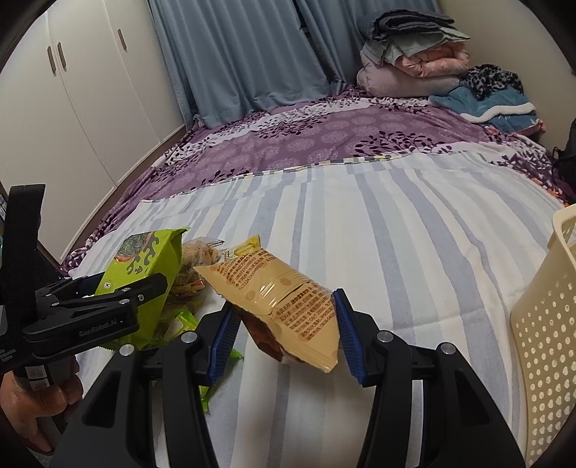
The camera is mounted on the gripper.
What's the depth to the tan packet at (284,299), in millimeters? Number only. 104
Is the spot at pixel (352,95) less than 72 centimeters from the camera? nope
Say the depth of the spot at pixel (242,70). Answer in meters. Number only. 1.046
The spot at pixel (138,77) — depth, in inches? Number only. 30.6
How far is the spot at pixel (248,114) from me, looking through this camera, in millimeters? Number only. 1251
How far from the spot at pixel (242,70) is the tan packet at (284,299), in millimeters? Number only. 1433
